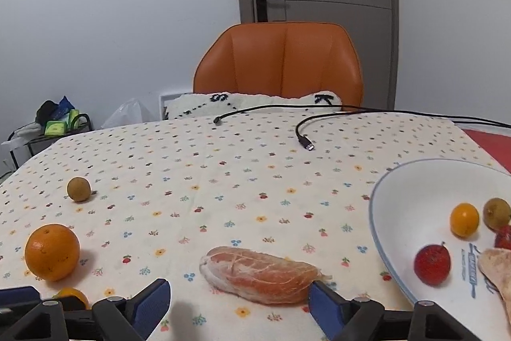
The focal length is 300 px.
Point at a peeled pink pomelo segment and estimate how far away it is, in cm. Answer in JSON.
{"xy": [260, 278], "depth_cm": 15.7}
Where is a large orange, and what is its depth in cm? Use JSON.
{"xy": [52, 251], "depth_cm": 17.1}
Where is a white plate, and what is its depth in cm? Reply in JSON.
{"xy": [413, 200], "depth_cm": 19.7}
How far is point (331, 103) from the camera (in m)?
0.652
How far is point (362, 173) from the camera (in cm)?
27.7
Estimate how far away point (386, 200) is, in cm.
18.2
